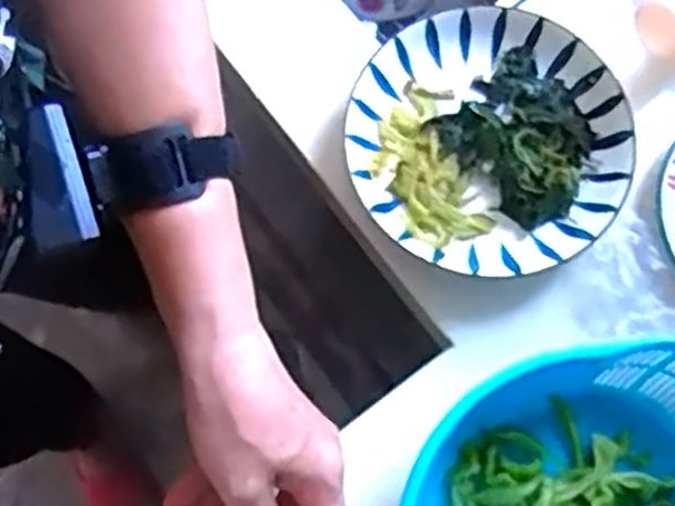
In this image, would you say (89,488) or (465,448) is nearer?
(465,448)

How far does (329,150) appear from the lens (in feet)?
1.802

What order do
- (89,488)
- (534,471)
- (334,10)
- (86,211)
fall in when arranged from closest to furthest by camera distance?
(86,211)
(534,471)
(334,10)
(89,488)

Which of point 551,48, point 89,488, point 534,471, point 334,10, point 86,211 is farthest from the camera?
point 89,488

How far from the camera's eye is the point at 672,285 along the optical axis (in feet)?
1.766

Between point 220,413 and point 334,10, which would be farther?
point 334,10

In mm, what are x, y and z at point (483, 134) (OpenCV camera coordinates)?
(94, -77, 546)

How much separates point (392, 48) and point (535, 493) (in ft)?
0.949

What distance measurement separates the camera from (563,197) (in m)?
0.531

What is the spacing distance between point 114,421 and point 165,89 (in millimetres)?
1008

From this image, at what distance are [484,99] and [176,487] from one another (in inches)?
12.47

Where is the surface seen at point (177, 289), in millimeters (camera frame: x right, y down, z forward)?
(-76, 17, 395)

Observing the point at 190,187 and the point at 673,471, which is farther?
the point at 673,471

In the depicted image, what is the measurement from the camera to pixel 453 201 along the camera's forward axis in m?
0.544

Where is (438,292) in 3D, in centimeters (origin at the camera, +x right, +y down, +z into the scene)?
(6.3, 2.4, 53.5)

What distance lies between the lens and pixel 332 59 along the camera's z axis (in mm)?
668

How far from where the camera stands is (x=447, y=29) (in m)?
0.560

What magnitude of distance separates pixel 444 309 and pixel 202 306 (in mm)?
198

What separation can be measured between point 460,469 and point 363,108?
9.28 inches

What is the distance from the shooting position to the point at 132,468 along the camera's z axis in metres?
1.265

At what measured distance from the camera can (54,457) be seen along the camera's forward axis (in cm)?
127.1

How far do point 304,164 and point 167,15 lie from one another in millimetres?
217

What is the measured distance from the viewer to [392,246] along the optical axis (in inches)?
20.92
